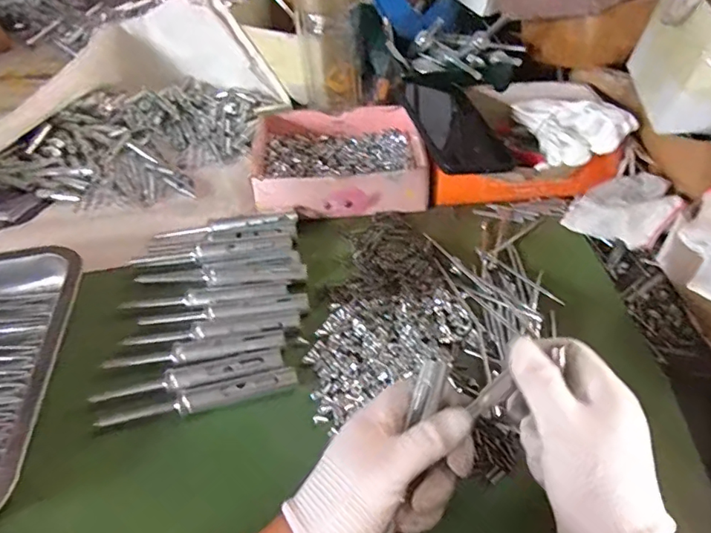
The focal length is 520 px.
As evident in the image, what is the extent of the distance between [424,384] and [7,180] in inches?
22.40

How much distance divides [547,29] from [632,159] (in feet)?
0.611

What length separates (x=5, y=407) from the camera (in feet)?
1.356

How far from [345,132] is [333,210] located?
12.5 centimetres

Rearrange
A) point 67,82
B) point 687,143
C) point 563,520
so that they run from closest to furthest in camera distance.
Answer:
point 563,520
point 687,143
point 67,82

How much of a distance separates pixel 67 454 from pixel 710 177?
0.545 m

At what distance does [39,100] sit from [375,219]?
0.409 meters

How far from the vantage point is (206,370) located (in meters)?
0.409

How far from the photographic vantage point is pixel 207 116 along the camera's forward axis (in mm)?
664

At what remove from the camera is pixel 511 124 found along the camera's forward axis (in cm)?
59.9

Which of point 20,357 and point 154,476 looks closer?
point 154,476

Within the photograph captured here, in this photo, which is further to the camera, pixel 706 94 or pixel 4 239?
pixel 4 239

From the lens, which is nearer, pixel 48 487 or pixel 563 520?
pixel 563 520

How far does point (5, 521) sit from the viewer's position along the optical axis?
1.163 feet

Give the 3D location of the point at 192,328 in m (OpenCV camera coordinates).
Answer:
(-0.134, 0.051, 0.436)

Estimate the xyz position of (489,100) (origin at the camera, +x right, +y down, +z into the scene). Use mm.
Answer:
(158, -195, 596)

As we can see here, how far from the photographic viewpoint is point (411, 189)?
1.656ft

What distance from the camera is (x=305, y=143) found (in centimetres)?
59.7

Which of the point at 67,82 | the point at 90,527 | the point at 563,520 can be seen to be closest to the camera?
the point at 563,520

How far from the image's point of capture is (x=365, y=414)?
317mm

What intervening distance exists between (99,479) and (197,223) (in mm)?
254

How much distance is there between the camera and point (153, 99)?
680mm

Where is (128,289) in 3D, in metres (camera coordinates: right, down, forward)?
(-0.205, 0.021, 0.479)
